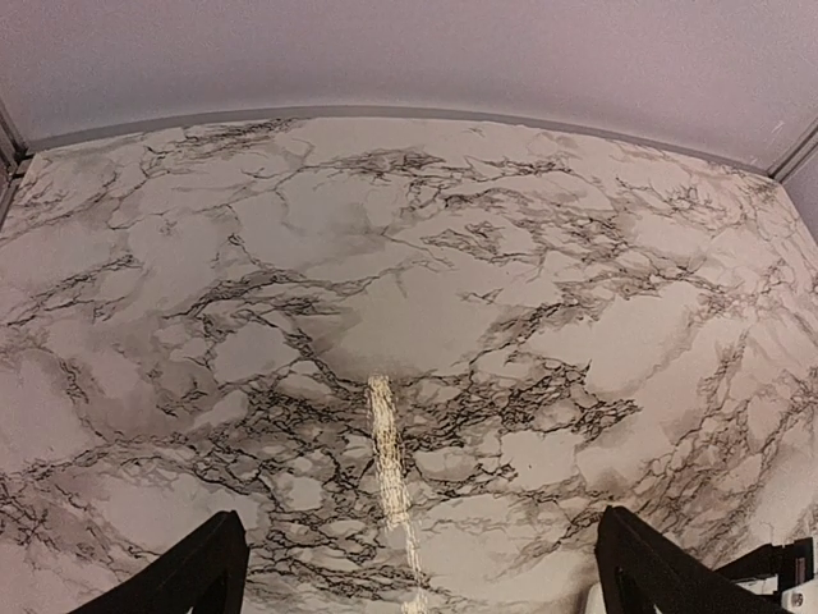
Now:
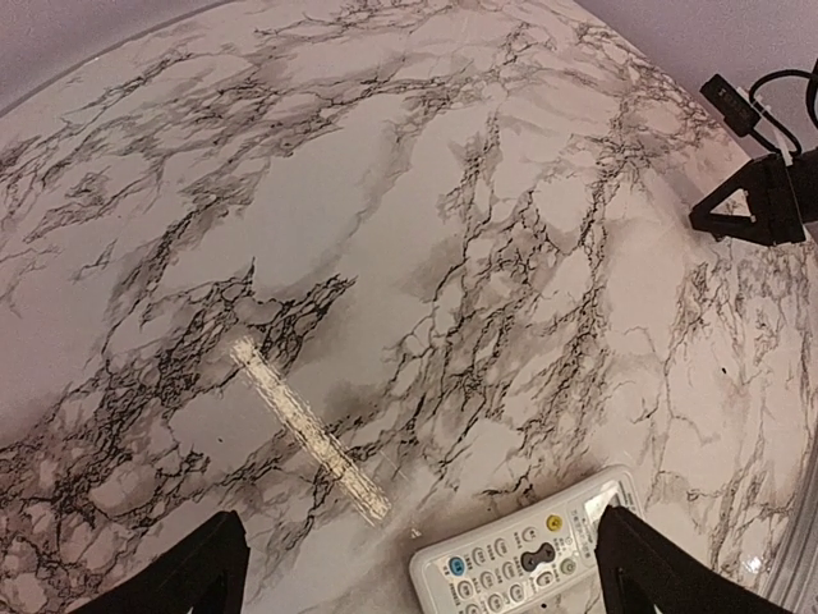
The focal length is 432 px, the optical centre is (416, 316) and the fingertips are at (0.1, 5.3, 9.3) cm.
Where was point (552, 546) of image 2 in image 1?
out of view
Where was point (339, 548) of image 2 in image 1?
[563, 570]
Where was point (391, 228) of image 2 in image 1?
[669, 385]
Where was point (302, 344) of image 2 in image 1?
[600, 433]
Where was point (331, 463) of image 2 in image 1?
[586, 515]
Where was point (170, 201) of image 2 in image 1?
[546, 285]
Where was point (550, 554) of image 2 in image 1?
out of view
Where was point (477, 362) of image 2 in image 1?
[682, 496]
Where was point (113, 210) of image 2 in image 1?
[503, 264]
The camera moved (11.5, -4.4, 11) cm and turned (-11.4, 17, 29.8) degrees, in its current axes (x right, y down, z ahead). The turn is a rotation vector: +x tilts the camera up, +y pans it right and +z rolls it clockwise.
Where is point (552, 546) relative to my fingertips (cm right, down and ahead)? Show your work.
Match in image 1: out of view, so can't triangulate
Depth by eye ≈ 18.1 cm
Right of the camera ≈ 6.5 cm
Down from the camera ≈ 11.1 cm
From the fingertips = (right, down, depth) - fingertips = (6.5, 11.1, 18.1) - (0.1, 5.3, 9.3) = (6.4, 5.8, 8.8) cm
Between the fingers? no
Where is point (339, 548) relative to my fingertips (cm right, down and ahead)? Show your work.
Match in image 1: (563, 570)
Lens distortion: too large to triangulate
Depth by eye ≈ 18.2 cm
Right of the camera ≈ -3.7 cm
Down from the camera ≈ 10.9 cm
From the fingertips = (right, down, depth) - fingertips = (-3.7, 10.9, 18.2) - (0.1, 5.3, 9.3) = (-3.8, 5.6, 8.9) cm
Between the fingers? no
